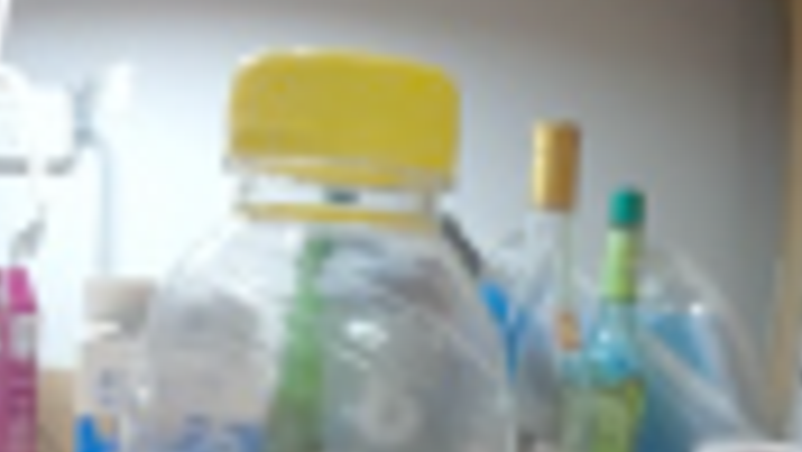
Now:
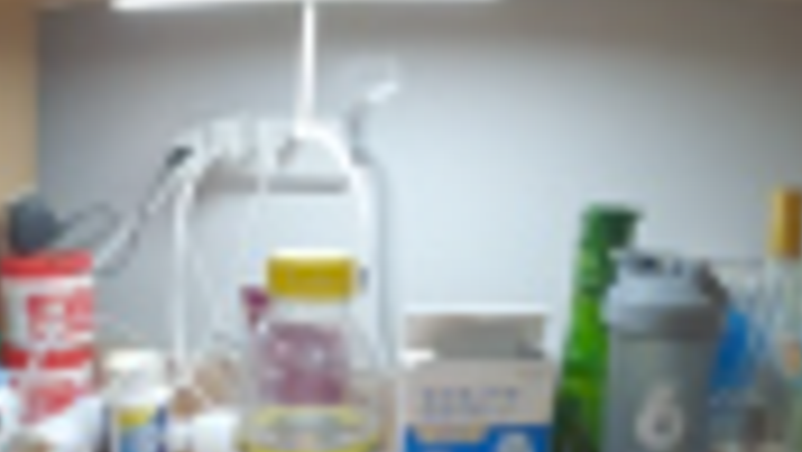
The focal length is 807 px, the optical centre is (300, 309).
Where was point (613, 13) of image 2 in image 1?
out of view
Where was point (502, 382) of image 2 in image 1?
[202, 368]
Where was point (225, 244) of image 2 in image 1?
out of view
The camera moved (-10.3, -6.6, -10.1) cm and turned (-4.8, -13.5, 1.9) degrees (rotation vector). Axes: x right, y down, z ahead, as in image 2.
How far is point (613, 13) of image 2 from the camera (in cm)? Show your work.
In image 1: out of view, so can't triangulate
Estimated depth: about 77.7 cm
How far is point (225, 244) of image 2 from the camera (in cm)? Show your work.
In image 1: out of view, so can't triangulate
Estimated depth: about 92.7 cm
